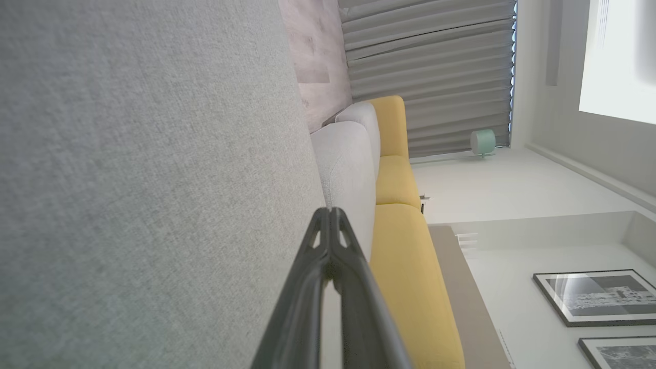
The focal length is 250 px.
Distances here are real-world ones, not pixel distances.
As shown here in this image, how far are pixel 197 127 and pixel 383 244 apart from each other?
1.238 metres

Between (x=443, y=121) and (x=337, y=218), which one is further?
(x=443, y=121)

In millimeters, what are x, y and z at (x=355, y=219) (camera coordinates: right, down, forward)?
(88, 74, 791)

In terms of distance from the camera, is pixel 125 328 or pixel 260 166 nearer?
pixel 125 328

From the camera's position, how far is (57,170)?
0.292 feet

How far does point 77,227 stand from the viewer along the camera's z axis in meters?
0.094

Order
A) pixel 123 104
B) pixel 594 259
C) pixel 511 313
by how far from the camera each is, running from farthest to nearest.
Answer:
1. pixel 594 259
2. pixel 511 313
3. pixel 123 104

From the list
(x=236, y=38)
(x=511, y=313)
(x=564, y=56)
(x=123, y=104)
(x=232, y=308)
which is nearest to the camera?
(x=123, y=104)

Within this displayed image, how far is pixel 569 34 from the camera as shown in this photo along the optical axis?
230.9cm

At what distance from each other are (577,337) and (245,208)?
1.821 m

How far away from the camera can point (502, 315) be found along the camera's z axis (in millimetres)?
1404

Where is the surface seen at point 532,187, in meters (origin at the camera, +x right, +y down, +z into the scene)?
(1.822, -0.069, 2.170)

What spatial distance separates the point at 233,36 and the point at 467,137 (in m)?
3.762

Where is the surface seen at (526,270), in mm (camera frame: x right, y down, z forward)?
(1361, 517, 1666)

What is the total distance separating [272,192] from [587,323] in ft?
6.091

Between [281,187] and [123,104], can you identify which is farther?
[281,187]

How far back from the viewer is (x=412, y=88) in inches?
127.89

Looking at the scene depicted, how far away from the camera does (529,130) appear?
10.198 feet

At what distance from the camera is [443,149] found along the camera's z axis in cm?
347.7

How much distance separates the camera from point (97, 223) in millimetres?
100

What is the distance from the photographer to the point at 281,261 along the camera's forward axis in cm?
23.7

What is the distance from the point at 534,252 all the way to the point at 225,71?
2.330m

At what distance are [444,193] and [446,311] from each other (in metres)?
1.691
